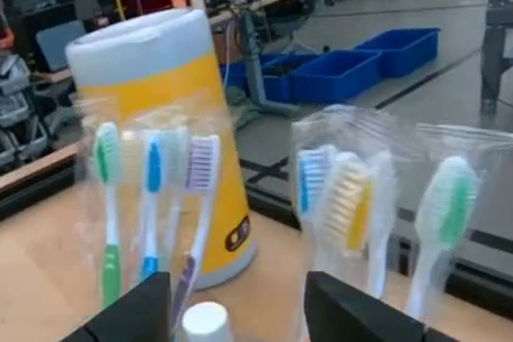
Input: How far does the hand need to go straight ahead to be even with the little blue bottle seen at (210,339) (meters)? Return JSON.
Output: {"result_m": 0.077}
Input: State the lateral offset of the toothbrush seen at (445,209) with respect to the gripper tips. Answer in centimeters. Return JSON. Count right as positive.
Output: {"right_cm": 7.0}
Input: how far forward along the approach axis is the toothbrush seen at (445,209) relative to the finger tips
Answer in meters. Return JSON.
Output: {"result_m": 0.036}
